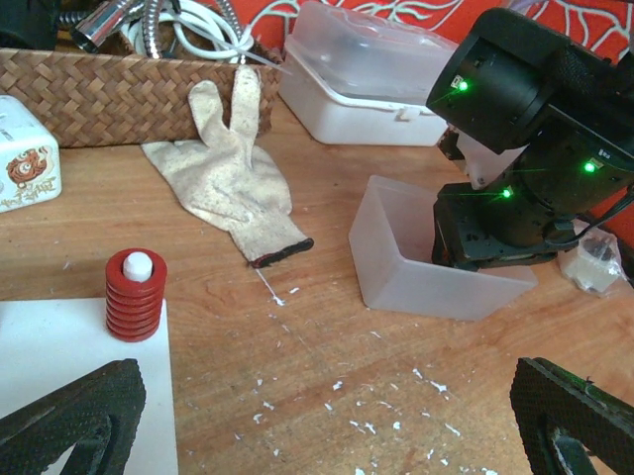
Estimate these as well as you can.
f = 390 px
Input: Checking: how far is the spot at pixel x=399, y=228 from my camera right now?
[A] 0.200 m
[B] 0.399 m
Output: B
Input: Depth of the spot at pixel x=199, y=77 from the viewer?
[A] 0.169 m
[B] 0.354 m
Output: B
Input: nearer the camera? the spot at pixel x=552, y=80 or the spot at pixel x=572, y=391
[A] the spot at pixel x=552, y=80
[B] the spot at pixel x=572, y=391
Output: B
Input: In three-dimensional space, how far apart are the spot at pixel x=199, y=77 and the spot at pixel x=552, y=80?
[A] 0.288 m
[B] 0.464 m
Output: A
